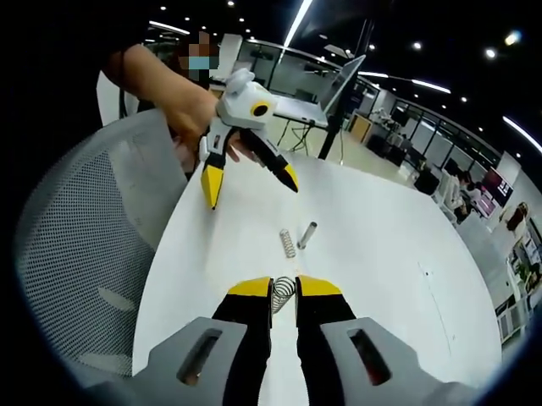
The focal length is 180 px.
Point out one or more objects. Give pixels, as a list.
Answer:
- mesh chair (84,254)

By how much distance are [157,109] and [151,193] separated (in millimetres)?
152

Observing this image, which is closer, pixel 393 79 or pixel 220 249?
pixel 220 249

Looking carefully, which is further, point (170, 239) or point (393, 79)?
point (393, 79)

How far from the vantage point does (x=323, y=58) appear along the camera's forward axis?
13.181 ft

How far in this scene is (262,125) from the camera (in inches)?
10.47

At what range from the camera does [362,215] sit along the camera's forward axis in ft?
1.448

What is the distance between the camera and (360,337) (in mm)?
47

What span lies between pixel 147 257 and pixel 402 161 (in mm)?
5750

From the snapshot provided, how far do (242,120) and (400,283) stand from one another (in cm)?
42.8

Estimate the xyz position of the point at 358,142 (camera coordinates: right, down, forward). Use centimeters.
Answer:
(226.4, -161.8, 451.5)

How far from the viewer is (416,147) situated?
162.33 inches

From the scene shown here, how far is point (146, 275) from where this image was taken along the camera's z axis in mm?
201

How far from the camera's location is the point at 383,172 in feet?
10.693

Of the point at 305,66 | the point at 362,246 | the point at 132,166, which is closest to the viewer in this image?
the point at 132,166

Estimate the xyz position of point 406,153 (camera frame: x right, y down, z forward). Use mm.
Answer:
(3637, -1323, 4041)

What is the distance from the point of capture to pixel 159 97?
21.0 cm

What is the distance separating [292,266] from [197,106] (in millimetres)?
298
